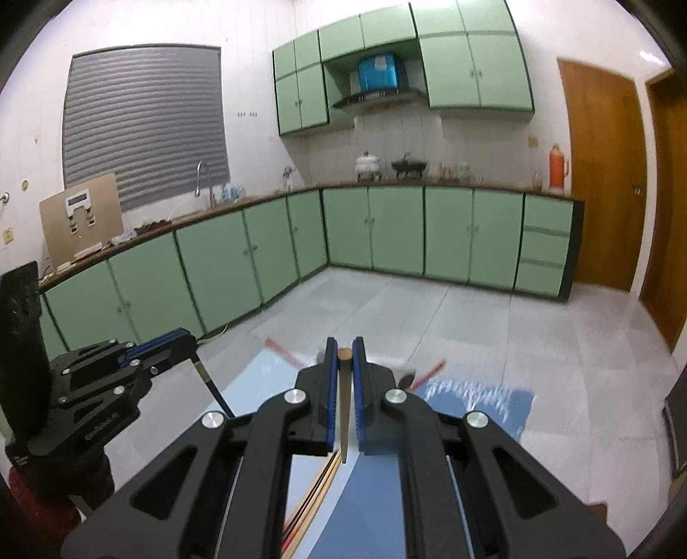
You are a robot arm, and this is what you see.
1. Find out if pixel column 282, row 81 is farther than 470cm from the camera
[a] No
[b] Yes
a
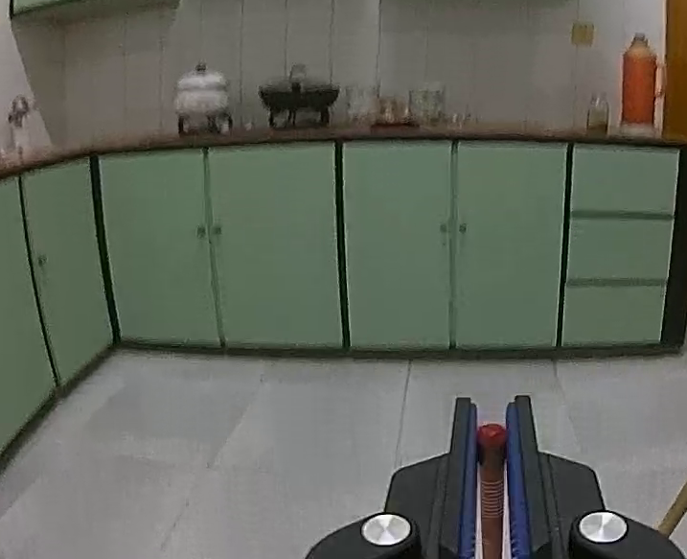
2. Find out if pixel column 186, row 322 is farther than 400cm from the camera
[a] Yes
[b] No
b
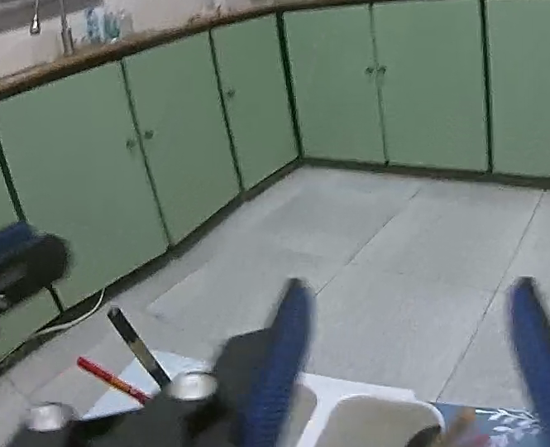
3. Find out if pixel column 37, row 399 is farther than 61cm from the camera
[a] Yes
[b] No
a
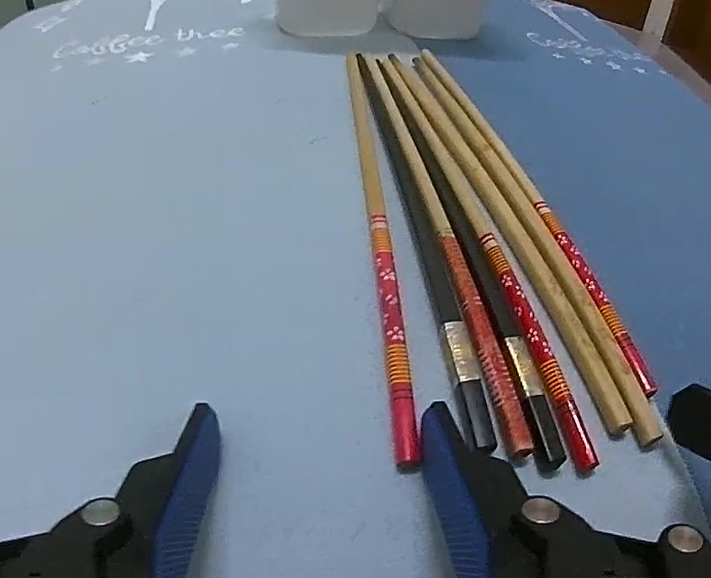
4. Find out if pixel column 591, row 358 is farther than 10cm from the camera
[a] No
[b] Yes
b
